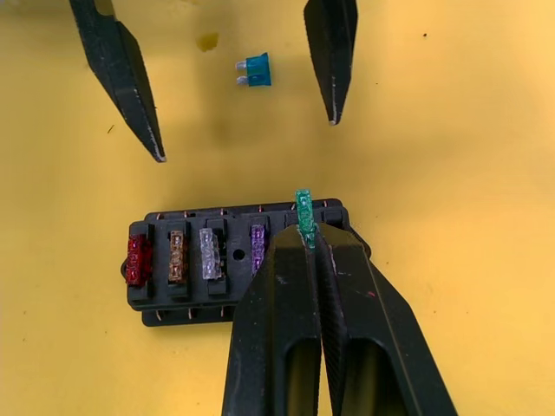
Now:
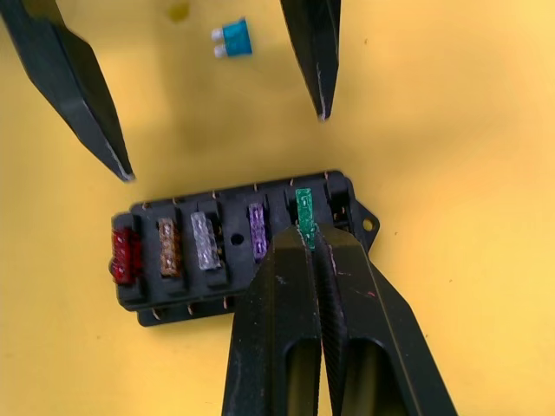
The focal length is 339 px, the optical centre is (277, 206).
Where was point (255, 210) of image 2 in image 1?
[257, 230]
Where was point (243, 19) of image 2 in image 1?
[265, 54]
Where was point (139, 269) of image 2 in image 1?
[148, 273]
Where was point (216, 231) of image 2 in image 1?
[220, 246]
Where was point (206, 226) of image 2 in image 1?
[212, 241]
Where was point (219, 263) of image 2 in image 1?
[221, 275]
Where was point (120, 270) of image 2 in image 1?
[132, 273]
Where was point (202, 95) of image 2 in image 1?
[221, 120]
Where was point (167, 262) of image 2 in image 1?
[175, 269]
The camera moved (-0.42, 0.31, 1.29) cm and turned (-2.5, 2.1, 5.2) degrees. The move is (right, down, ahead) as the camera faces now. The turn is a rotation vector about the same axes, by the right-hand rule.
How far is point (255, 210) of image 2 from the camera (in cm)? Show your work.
In image 1: (257, 230)
Lens distortion: small
Corrected for the turn = (257, 230) rotated by (2.5, -2.1, -5.2) degrees = (246, 218)
Shift in x = 246 - 255 = -9 px, too small to triangulate
Depth ≈ 11.7 cm
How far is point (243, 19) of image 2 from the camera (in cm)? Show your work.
In image 1: (265, 54)
Lens distortion: small
Corrected for the turn = (265, 54) rotated by (2.5, -2.1, -5.2) degrees = (237, 38)
Shift in y = 38 - 19 = 19 px
Pixels from centre = 38 - 206 = -168 px
Depth = (focal length · move down - pixels from centre · move ahead) / shift = (339 · 0.31 - (-168) · 1.29) / 19 = (105.09 - (-216.72)) / 19 = 321.81 / 19 = 16.9 cm
